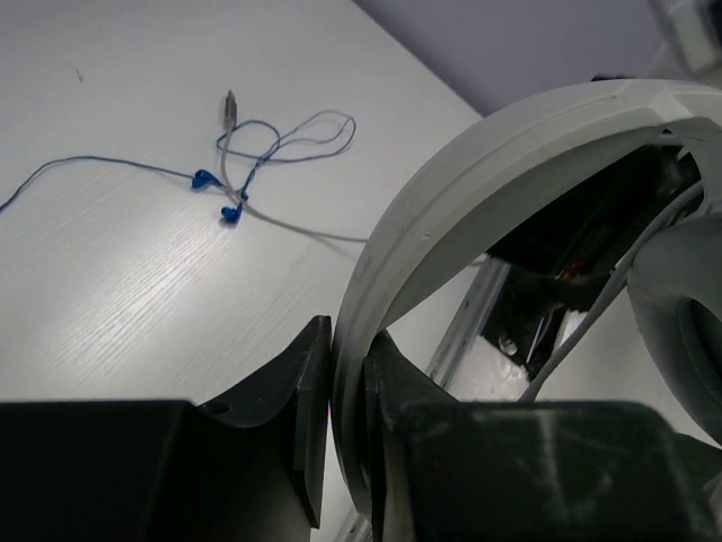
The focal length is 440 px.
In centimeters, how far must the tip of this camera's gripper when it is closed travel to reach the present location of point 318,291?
35.1

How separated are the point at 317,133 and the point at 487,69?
1.107 feet

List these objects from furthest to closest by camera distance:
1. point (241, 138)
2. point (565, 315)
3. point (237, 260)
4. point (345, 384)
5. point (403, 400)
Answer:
point (565, 315), point (241, 138), point (237, 260), point (345, 384), point (403, 400)

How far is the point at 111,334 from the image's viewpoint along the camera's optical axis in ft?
1.288

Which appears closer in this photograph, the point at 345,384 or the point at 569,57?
the point at 345,384

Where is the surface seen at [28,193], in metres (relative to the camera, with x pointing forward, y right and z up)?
(0.409, -0.315, 0.078)

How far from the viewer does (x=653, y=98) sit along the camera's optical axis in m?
0.092

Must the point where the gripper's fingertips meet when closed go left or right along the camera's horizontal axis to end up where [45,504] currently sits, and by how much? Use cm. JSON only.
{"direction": "left", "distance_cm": 1.6}

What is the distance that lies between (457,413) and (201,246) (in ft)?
1.523

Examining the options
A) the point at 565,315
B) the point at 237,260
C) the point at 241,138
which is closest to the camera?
the point at 237,260

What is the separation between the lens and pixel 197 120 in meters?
0.519

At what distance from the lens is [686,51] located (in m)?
0.178

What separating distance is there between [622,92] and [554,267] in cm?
18.0

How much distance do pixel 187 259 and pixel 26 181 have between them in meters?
0.160

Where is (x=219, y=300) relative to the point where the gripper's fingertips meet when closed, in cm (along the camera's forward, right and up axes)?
(29.7, -14.1, -0.8)

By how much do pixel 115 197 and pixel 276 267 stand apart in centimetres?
17.6

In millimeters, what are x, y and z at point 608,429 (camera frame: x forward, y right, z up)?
(33, 18, -11)

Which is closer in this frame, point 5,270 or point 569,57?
point 5,270

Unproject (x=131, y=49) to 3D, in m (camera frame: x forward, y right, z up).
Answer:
(0.518, -0.276, 0.270)

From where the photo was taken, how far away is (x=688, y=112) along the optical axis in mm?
93

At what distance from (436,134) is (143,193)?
0.436 meters

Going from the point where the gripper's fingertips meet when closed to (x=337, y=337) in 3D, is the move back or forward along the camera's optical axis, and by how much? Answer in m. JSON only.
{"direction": "back", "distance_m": 0.034}

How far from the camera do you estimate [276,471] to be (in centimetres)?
6.0

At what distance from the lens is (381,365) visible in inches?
3.92

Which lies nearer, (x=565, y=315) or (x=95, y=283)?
(x=95, y=283)

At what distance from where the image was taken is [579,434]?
1.27 inches

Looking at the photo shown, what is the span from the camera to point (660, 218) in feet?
0.509
